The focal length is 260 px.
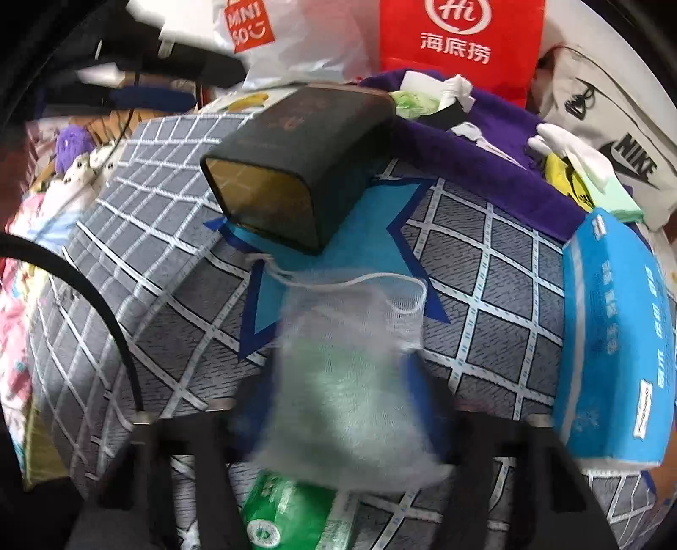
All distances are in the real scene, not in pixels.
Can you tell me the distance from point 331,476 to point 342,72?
443 millimetres

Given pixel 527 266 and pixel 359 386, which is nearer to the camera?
pixel 359 386

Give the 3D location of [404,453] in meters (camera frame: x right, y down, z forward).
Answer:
(0.027, 0.073, 0.095)

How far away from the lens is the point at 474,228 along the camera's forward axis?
6.32 inches

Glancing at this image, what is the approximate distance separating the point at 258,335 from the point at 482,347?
0.120 meters

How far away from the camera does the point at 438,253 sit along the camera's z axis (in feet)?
0.494

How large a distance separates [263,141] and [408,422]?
155mm

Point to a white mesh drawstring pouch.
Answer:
(350, 364)

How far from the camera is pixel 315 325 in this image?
13.1cm

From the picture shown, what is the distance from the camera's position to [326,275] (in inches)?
5.78

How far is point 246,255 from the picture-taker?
0.516 feet

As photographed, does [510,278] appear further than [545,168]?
No

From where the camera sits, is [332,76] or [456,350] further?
[332,76]

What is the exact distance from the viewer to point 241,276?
5.85 inches

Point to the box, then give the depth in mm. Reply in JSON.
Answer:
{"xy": [296, 169], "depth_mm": 105}

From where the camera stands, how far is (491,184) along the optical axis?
16.2 cm

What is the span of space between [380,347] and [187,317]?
0.368 feet

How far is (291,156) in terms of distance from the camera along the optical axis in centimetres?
10.9

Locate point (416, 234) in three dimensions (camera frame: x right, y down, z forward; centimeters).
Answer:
(4.6, -3.4, 15.8)
